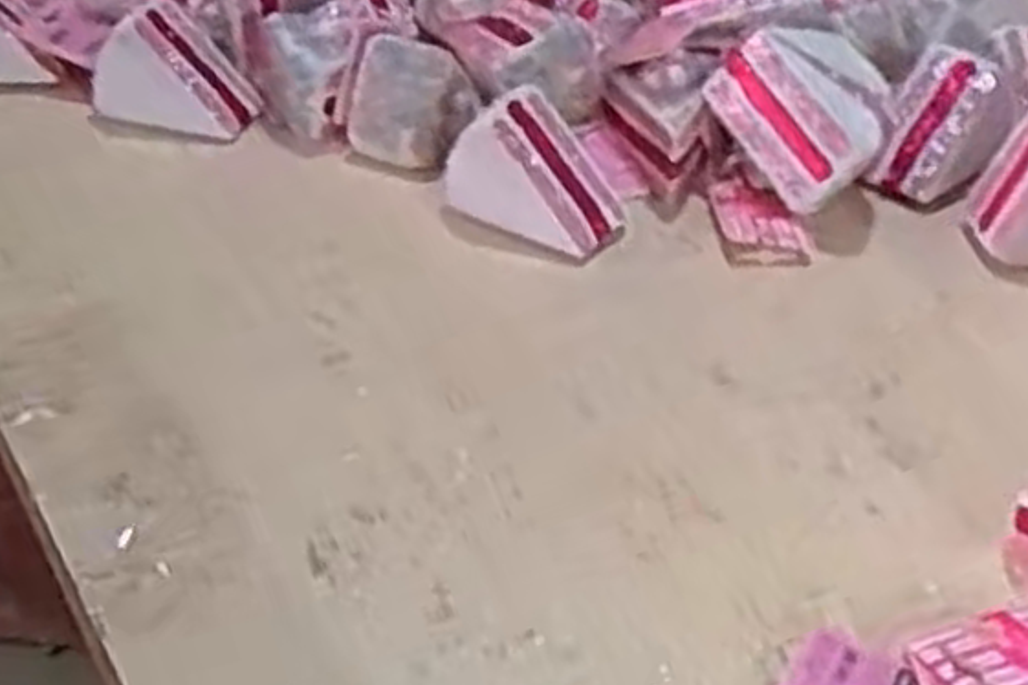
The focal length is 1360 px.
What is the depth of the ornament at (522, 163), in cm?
72.4
